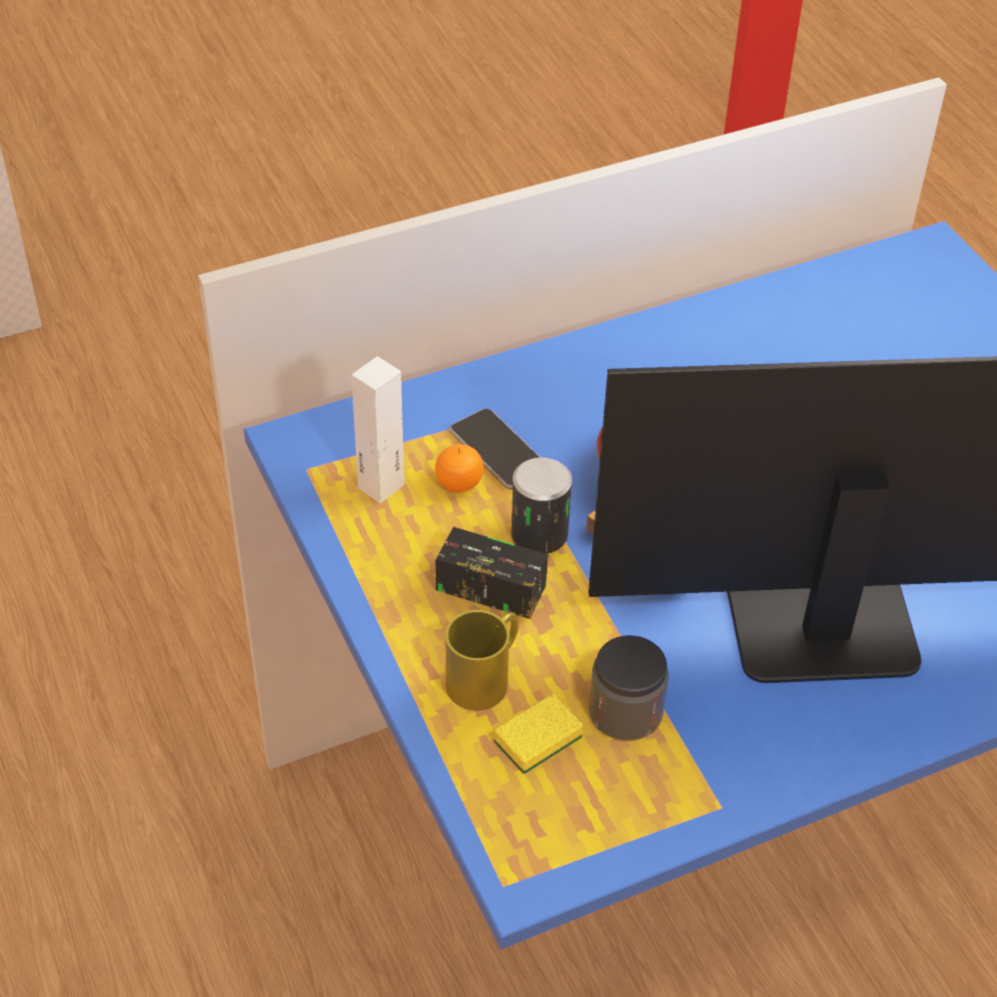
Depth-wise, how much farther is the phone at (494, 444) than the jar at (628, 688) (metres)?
0.39 m

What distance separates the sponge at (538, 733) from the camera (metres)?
2.02 m

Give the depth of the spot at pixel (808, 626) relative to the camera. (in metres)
2.12 m

